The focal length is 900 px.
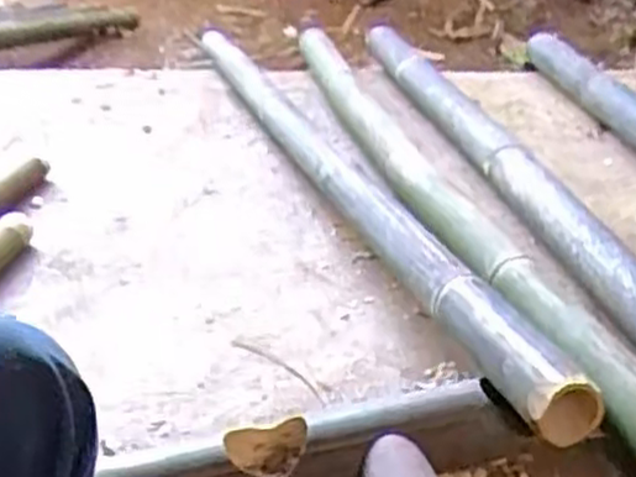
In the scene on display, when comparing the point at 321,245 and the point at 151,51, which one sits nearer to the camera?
the point at 321,245

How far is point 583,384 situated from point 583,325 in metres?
0.17

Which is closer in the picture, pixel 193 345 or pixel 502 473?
pixel 502 473

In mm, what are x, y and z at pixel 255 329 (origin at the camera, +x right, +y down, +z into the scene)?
(-73, 106, 1057)

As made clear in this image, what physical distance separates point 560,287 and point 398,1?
1734 millimetres

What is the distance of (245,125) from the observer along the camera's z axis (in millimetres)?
1578

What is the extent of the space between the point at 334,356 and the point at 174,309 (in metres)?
0.23

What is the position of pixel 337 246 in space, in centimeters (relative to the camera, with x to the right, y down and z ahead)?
(2.6, 1.1, 120.7)

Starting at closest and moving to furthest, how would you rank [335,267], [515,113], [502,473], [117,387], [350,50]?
1. [502,473]
2. [117,387]
3. [335,267]
4. [515,113]
5. [350,50]

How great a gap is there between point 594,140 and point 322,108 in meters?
0.47

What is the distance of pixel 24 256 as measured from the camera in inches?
50.33

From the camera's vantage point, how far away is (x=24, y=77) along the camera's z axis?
73.06 inches

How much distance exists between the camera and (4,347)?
1.224 feet

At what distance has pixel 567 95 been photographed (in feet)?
5.11

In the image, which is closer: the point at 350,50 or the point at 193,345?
the point at 193,345

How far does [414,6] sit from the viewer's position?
2537 millimetres

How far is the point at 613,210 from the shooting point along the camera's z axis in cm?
121.0

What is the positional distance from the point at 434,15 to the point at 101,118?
4.102 ft

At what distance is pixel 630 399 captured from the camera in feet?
2.56

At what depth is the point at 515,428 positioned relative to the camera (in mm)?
794

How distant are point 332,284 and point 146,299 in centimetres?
23.9

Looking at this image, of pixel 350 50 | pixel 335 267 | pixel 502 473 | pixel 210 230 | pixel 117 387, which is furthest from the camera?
pixel 350 50

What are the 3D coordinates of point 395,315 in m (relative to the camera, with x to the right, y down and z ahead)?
(0.092, 0.091, 1.060)
